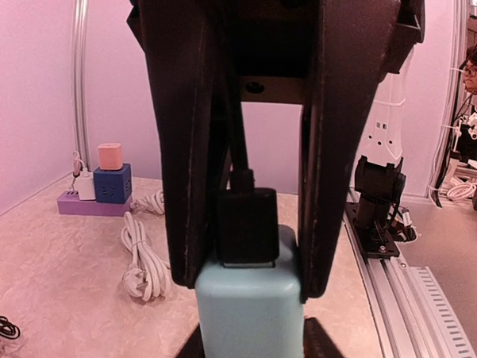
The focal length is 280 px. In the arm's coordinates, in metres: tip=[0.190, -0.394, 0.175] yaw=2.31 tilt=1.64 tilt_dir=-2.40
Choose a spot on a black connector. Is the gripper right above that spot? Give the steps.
Black connector: pixel (248, 224)
Where the gripper would land: (258, 329)
Error right in the picture ≈ -0.006 m
Error up in the picture ≈ -0.011 m, after correcting for the viewing angle (in raw pixels, the point is above the landing spot)
Picture right, in the arm's axes = (cos(yaw), sin(yaw)) = (cos(2.31), sin(2.31)) = (-0.674, 0.739)
Picture up, in the arm's axes = (-sin(yaw), cos(yaw)) = (-0.739, -0.674)
Move = error right × picture right + error up × picture up = -0.006 × (-0.674, 0.739) + (-0.011) × (-0.739, -0.674) = (0.012, 0.003) m
New position = tip + move = (0.190, -0.394) + (0.012, 0.003) = (0.202, -0.391) m
Length of the move = √(0.012² + 0.003²) = 0.012 m
Lined up (within 0.02 m)? 0.012 < 0.02, so yes
